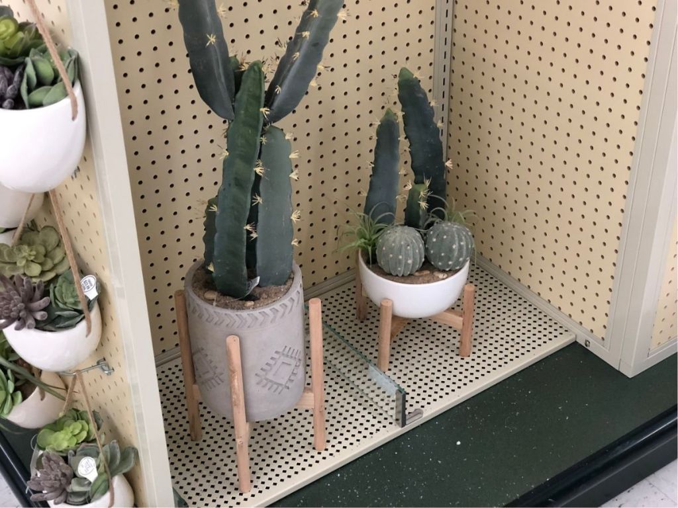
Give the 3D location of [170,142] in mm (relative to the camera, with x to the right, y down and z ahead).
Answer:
(-275, -182, 1446)

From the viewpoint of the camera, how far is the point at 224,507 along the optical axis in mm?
1381

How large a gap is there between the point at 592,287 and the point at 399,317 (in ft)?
1.17

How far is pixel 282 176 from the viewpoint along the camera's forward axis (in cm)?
123

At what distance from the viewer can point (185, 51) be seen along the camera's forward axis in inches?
54.7

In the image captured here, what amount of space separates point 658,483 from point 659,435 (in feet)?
0.29

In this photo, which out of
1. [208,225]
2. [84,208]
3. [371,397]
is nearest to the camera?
[84,208]

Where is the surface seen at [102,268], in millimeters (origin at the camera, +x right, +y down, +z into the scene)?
(-297, 19, 1112)

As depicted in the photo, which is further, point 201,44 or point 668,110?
point 668,110

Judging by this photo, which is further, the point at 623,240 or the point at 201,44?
the point at 623,240

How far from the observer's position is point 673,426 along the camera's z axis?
1.53 meters

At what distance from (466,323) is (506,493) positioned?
1.08 ft

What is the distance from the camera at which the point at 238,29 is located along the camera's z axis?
56.3 inches

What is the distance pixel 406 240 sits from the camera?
59.4 inches

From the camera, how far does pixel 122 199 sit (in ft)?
3.32

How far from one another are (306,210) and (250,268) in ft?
1.19

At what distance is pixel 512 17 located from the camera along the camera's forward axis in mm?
1577

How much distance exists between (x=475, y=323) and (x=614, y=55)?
587 mm

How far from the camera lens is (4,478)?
5.04 feet

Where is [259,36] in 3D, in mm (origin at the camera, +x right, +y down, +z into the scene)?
(-131, -359, 1458)

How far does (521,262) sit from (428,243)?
319 millimetres

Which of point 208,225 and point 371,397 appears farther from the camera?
point 371,397

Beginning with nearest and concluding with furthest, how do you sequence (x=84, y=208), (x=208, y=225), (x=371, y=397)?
(x=84, y=208) → (x=208, y=225) → (x=371, y=397)
